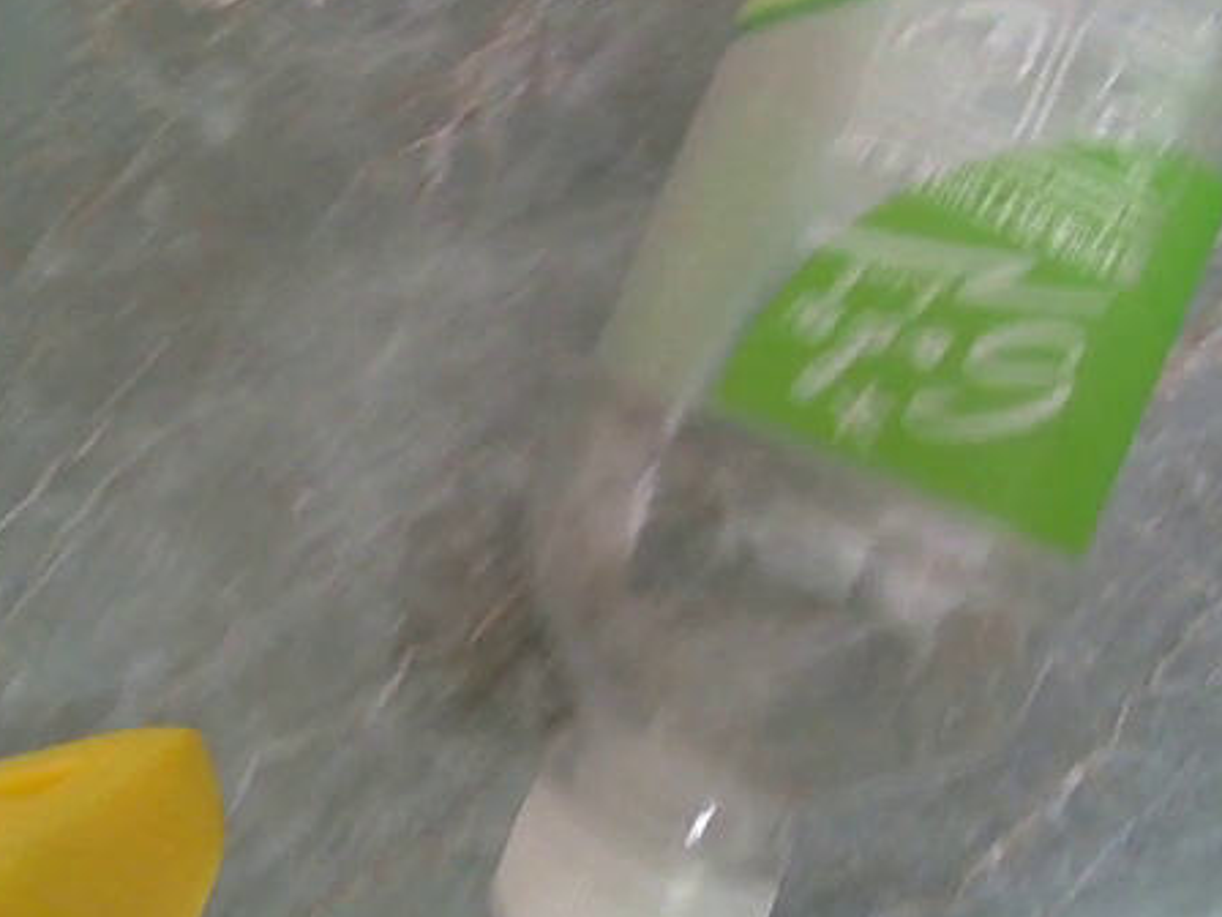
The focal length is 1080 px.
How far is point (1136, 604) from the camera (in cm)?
15.9
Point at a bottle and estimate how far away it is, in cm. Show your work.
Location: (939, 216)
Endpoints: (652, 223), (1134, 427)
Apparent span = sqrt((1134 - 652)^2 + (427 - 223)^2) = 523 px
True span: about 5.2 cm
Depth = focal length * true span / apparent span = 1080 * 5.2 / 523 = 10.7 cm
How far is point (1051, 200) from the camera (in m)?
0.101
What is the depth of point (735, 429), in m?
0.102
